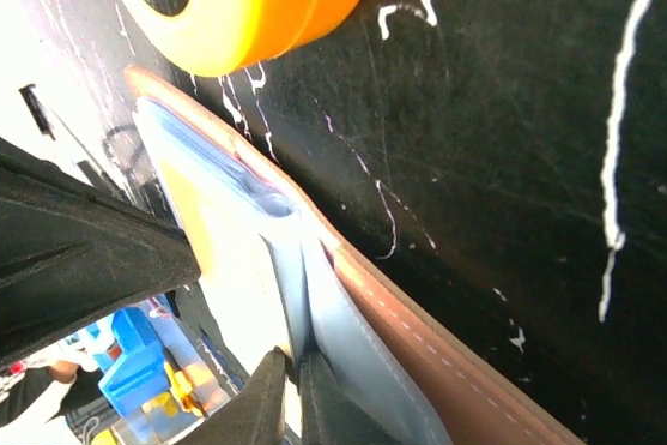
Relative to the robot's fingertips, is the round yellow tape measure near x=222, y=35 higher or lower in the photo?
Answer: higher
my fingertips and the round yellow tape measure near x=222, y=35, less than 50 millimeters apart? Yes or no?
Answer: no
